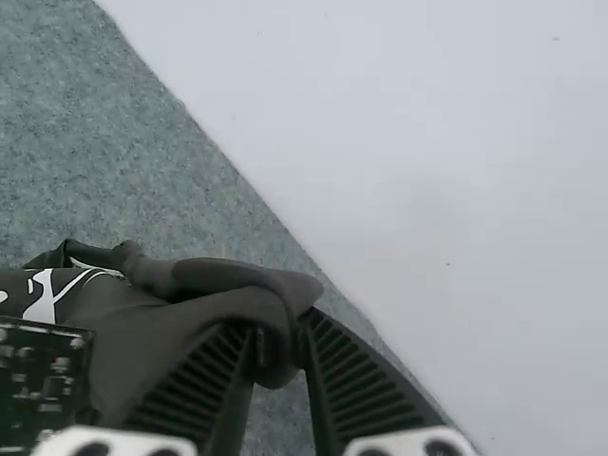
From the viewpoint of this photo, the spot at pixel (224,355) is 3.9 inches away.
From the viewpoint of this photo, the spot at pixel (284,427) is 14.8 inches away.
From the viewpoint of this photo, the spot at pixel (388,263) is 17.5 inches away.
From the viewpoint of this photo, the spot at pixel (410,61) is 13.5 inches away.
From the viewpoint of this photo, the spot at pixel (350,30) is 13.8 inches away.
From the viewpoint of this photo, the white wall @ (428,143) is 14.4 inches away.
